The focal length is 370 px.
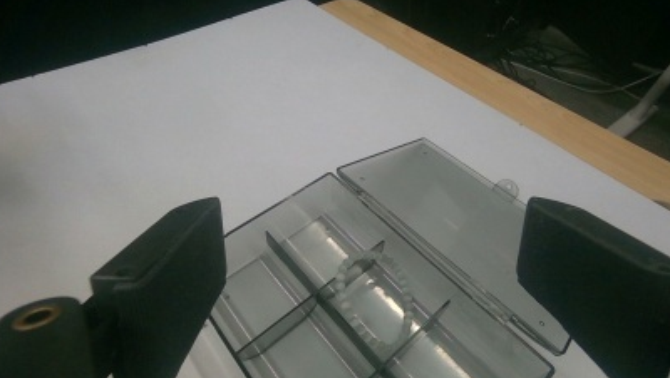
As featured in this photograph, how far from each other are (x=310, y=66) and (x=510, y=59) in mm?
1689

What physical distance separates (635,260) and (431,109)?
1.144 ft

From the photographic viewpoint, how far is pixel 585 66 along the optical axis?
1751mm

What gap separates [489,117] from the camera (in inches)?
15.35

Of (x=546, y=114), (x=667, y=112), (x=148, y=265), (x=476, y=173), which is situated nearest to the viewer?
(x=148, y=265)

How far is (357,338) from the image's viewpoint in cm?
22.4

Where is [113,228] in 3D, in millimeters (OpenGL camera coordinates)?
(-177, -31, -287)

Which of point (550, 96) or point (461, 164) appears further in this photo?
point (550, 96)

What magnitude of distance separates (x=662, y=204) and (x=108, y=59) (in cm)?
61.7

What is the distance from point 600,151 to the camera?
0.384 m

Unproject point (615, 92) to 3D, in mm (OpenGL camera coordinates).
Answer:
(1257, 432, -1629)

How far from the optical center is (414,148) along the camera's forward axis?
356 millimetres

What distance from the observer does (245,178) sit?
0.326 m

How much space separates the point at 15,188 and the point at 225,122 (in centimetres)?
18.8

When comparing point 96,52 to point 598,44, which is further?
point 598,44

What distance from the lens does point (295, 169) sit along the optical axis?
0.335 meters

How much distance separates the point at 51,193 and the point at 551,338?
15.28 inches

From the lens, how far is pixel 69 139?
35.2 cm

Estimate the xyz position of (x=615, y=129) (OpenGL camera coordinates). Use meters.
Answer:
(1.112, 0.236, -1.440)

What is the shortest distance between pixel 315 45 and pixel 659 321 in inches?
18.85

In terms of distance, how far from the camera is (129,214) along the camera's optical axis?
11.65 inches

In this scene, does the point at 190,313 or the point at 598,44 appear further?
the point at 598,44

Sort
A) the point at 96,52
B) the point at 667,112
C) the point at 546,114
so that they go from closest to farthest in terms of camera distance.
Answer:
the point at 546,114
the point at 96,52
the point at 667,112
